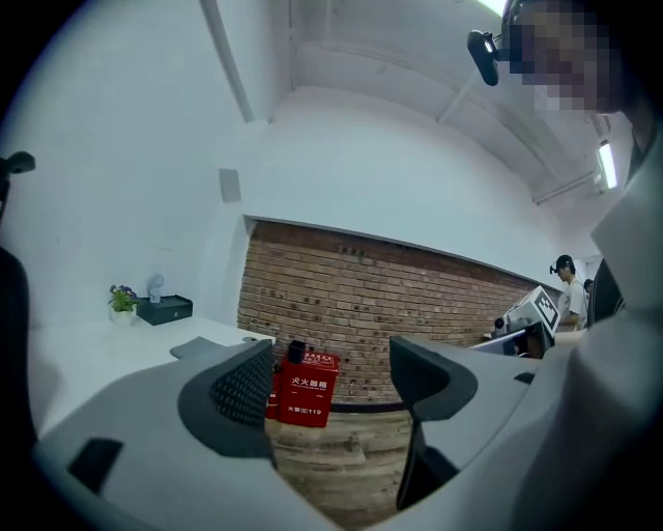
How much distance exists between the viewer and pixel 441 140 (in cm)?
118.9

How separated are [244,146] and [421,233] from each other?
4.718 feet

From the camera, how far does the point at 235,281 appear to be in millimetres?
986

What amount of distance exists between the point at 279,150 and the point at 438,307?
179.0 centimetres

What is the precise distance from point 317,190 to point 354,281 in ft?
2.27

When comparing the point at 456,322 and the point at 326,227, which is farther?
the point at 456,322

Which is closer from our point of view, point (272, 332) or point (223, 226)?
point (223, 226)

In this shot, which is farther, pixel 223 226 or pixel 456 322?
pixel 456 322

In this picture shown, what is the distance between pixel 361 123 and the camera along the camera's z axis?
1.11 metres

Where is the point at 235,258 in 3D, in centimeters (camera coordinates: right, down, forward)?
(-64.8, -3.5, 95.4)

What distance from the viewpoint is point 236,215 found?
35.51 inches

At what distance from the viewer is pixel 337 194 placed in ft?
3.34

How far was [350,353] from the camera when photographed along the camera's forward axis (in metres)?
1.05

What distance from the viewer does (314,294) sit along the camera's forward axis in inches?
42.51

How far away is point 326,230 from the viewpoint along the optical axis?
3.726 ft

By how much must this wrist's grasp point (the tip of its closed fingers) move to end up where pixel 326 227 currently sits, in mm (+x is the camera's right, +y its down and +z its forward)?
(-42, -294, 907)

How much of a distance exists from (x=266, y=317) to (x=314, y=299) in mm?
370

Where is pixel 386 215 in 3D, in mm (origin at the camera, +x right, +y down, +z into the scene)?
(383, -341, 1033)

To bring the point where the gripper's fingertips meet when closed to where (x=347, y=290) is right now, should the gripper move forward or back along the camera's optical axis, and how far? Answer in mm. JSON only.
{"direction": "forward", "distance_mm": 987}

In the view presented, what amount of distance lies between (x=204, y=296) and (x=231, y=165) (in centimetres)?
85.9

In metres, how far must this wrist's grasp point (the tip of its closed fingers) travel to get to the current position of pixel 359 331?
1.07

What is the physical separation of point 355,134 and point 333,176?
1.697 feet

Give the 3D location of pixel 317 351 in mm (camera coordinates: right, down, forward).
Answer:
(-104, 626, 1034)

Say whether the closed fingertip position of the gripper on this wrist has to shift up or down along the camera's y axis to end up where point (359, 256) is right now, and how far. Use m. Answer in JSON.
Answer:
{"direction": "up", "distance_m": 0.107}

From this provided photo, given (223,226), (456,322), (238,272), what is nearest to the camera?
(223,226)

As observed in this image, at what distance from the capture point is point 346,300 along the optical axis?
3.576 feet

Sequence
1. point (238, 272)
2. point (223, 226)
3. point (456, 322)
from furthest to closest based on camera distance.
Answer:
point (456, 322), point (238, 272), point (223, 226)
